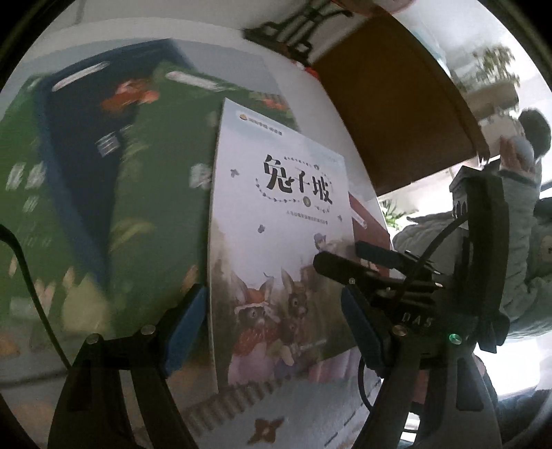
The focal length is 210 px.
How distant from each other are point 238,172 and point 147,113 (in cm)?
8.6

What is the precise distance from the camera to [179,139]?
5.14 inches

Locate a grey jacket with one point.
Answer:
(524, 241)

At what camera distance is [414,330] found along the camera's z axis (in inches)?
3.68

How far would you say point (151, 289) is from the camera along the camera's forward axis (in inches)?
3.93

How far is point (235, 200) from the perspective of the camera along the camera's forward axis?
0.474ft

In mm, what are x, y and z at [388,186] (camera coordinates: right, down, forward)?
(220, -83, 355)

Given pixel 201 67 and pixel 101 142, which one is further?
pixel 201 67

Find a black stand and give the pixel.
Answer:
(296, 31)

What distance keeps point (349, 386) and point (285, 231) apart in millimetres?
212

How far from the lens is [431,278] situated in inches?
5.80

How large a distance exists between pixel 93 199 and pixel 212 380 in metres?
0.145

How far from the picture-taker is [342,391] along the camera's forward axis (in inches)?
7.36

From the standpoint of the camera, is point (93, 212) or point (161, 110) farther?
point (161, 110)

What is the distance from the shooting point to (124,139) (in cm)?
10.9

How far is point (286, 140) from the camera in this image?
198mm

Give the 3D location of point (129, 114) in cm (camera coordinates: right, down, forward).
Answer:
(-10.8, -8.6, 11.3)

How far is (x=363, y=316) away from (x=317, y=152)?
0.638 ft

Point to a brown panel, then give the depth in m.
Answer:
(396, 103), 0.288 m

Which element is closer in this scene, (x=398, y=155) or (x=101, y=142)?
(x=101, y=142)
